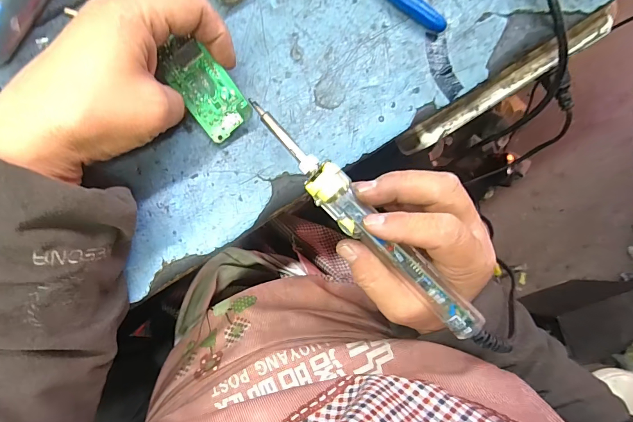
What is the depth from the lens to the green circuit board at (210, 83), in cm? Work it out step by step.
Edges: (166, 42), (238, 128)
Real span parallel to the image plane ~ 8.1 cm
Apparent span = sqrt((238 - 166)**2 + (128 - 42)**2) = 112 px
Focal length ~ 360 px
Distance from the camera = focal length * real span / apparent span = 360 * 8.1 / 112 = 26.0 cm
